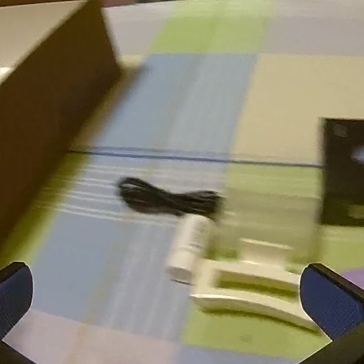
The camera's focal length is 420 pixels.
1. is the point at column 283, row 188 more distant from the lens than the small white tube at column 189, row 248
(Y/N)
Y
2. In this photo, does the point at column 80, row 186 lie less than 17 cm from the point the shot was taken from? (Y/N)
N
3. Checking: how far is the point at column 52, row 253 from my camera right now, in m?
The point at column 52, row 253 sits about 0.350 m away.
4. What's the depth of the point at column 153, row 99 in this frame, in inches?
Maybe 18.2 in.
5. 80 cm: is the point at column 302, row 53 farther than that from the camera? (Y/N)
N
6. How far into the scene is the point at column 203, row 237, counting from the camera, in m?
Somewhere near 0.309 m.
